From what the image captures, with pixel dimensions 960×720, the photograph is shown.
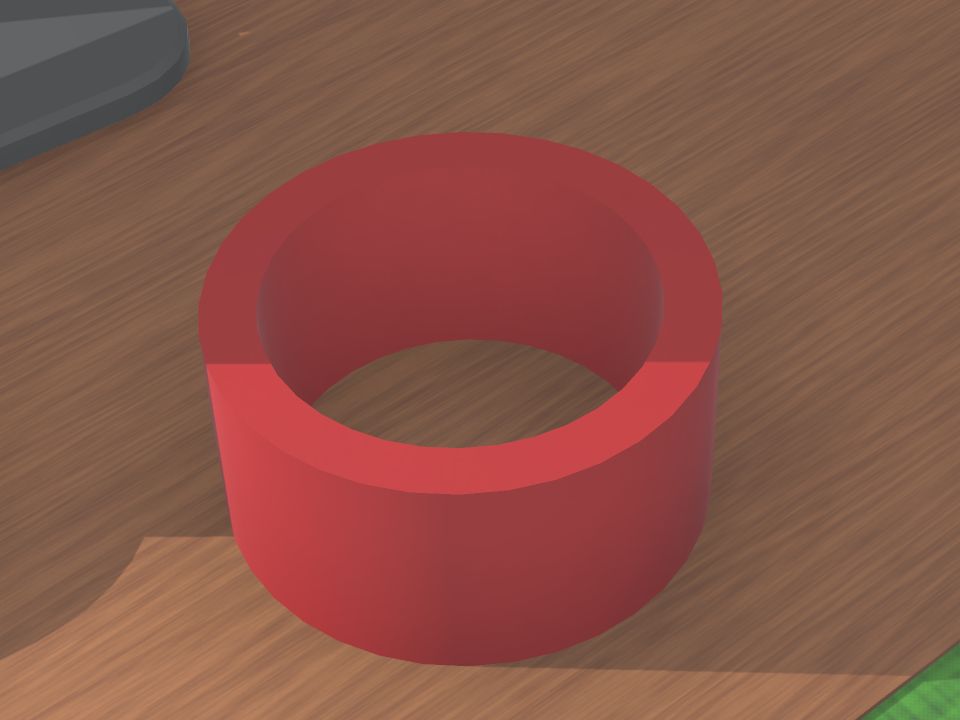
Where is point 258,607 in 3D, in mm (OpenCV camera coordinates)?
(-42, 47, 431)

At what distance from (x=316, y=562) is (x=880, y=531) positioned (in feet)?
0.367

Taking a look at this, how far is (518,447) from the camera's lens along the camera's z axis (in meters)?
0.393

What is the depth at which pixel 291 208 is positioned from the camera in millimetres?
440

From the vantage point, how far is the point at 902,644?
1.380 feet

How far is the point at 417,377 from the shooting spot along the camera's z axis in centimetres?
47.4

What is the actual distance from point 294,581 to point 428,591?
0.030 m

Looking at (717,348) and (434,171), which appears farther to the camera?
(434,171)

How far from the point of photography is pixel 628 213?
1.430 ft

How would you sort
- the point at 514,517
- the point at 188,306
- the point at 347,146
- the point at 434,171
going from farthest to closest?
1. the point at 347,146
2. the point at 188,306
3. the point at 434,171
4. the point at 514,517

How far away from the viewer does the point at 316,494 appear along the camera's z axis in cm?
39.6

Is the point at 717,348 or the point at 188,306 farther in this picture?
the point at 188,306

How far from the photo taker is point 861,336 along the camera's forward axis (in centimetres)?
47.8

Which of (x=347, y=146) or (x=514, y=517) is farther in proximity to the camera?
(x=347, y=146)

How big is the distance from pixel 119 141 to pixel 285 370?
0.107 m

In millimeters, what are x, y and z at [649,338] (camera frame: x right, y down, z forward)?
(33, -4, 442)

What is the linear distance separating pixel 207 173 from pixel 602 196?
121mm

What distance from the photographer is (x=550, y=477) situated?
1.273ft

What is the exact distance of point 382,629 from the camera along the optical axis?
41.6cm

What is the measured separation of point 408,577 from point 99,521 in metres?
0.077

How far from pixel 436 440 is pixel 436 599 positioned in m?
0.060

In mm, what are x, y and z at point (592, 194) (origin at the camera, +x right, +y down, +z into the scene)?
(22, -32, 440)

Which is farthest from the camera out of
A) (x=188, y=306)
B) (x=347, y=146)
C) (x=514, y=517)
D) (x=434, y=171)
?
(x=347, y=146)
